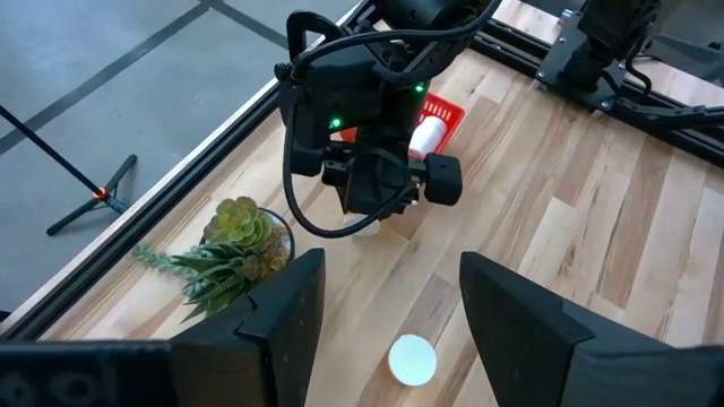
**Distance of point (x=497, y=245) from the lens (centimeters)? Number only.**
47.3

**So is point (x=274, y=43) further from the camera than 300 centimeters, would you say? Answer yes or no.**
no

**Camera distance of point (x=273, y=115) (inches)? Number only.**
21.4

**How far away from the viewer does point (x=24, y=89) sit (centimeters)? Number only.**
158.7

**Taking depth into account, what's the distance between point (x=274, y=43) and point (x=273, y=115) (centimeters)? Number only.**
147.8

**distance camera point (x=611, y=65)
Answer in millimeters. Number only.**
567

